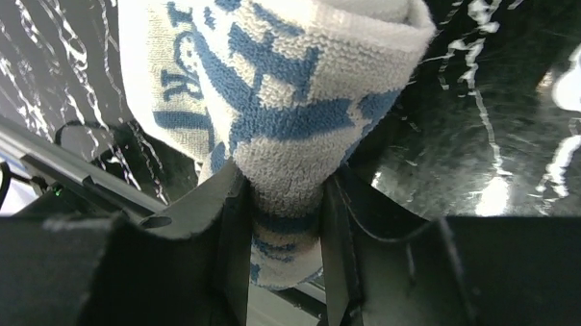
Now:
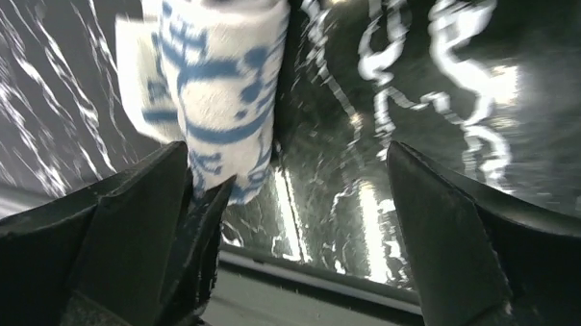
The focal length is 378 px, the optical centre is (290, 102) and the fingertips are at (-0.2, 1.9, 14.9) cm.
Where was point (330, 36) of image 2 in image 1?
[504, 24]
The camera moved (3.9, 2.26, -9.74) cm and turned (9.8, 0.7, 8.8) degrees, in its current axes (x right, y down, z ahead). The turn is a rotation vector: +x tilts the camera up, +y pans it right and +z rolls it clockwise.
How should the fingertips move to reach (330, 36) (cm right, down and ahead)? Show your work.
Same point in image 1: (504, 24)
Lens distortion: small
Corrected for the turn = (504, 24) rotated by (-9.8, -0.7, -8.8) degrees = (483, 60)
Parallax in x = 483 - 330 = 153 px
Pixels from centre = 483 - 290 = 193 px
Depth = (focal length * move right - pixels from centre * move ahead) / parallax = (378 * 3.9 - 193 * (-9.74)) / 153 = (1474.2 - (-1879.82)) / 153 = 3354.02 / 153 = 21.9 cm
Right of the camera = (x - centre x) * depth / focal length = (330 - 290) * 21.9 / 378 = 2.3 cm
Down from the camera = (y - centre y) * depth / focal length = (36 - 102) * 21.9 / 378 = -3.8 cm
Offset = (right, down, depth) - fingertips = (2.3, -3.8, 21.9) - (-0.2, 1.9, 14.9) = (2.5, -5.7, 7.0) cm
Would closing now pinch that exact spot? no
